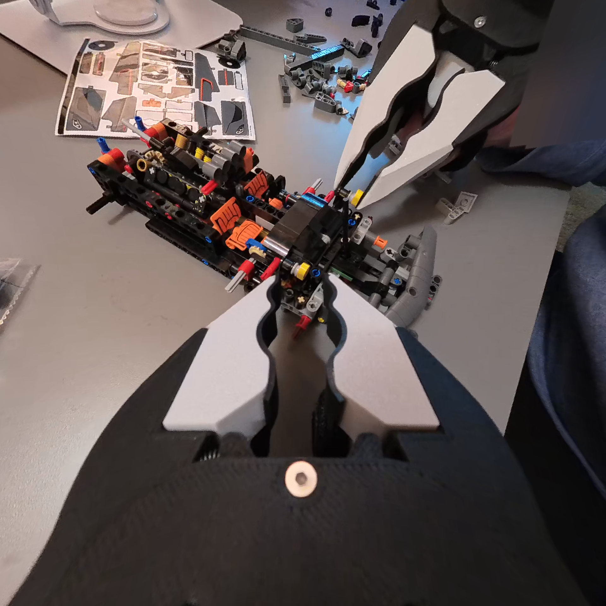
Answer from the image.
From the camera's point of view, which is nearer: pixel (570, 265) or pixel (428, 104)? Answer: pixel (428, 104)
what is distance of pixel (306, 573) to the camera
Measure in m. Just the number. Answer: 0.039
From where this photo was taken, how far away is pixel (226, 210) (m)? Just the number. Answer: 0.162
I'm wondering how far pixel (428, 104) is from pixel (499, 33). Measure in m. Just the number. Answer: 0.048
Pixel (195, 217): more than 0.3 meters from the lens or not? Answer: no
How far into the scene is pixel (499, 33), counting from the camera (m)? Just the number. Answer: 0.140
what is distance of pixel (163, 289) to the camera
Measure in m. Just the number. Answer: 0.169
